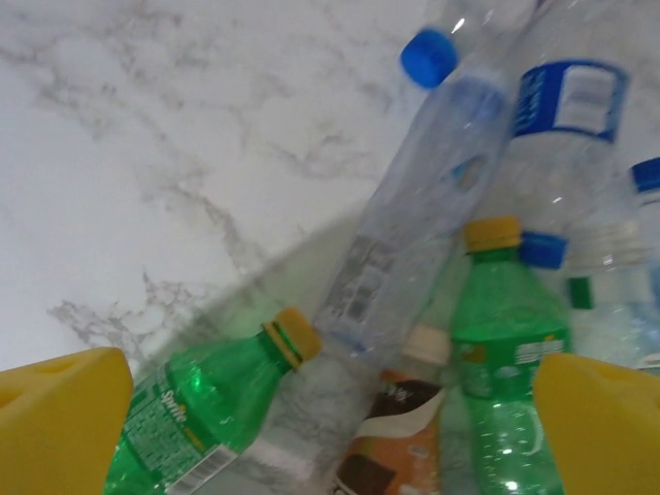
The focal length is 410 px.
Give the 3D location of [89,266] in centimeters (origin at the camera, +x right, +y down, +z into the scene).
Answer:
(-14.2, 1.2, 23.7)

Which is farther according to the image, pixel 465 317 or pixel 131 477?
pixel 465 317

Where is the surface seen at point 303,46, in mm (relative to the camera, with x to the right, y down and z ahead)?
(-16, -129, 260)

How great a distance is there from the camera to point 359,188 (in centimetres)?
25.5

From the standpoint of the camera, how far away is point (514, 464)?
0.675 ft

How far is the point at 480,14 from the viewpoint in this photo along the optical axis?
269mm

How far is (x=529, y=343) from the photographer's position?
198mm

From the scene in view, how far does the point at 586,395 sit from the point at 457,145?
174 mm

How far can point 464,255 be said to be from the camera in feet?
0.79

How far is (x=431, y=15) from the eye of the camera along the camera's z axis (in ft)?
0.89

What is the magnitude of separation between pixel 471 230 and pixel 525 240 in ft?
0.12

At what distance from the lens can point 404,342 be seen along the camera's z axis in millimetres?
212

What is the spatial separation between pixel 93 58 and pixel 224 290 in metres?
0.17

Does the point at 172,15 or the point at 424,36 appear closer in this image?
the point at 424,36

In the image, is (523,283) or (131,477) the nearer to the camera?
(131,477)

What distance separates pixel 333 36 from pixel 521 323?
0.21 m

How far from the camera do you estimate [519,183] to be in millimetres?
236
